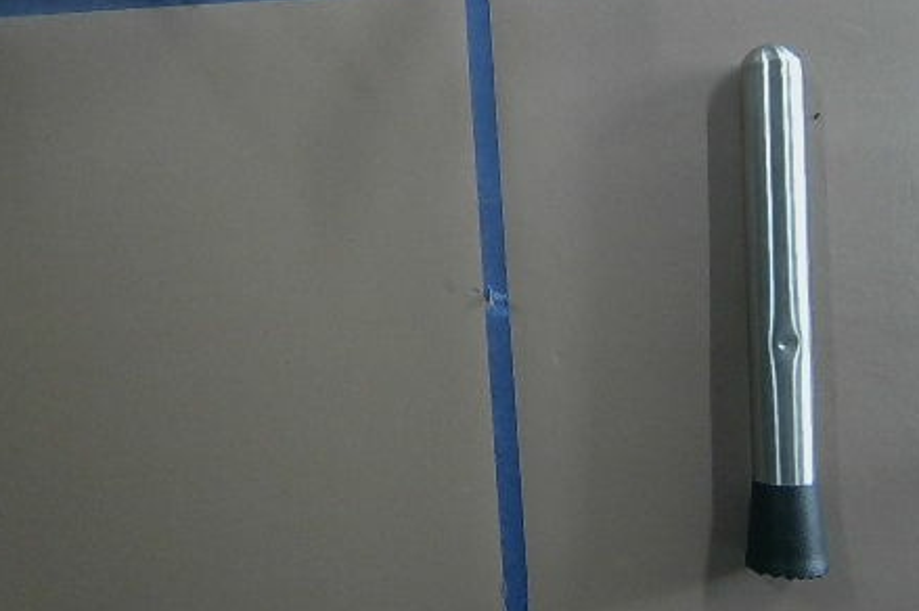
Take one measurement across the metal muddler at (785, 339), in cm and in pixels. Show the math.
Physical size ≈ 20.6 cm
Edge pixels: (784, 46), (787, 576)
Apparent size = √((787 − 784)² + (576 − 46)²) = 530 px
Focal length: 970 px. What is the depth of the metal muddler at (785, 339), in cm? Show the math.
Distance from the camera = focal length × physical size ÷ apparent size = 970 × 20.6 ÷ 530 = 37.7 cm
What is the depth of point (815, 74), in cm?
40.2
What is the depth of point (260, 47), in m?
0.398
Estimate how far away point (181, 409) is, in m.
0.396
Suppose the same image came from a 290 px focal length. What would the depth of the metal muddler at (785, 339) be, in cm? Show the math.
Distance from the camera = focal length × physical size ÷ apparent size = 290 × 20.6 ÷ 530 = 11.3 cm
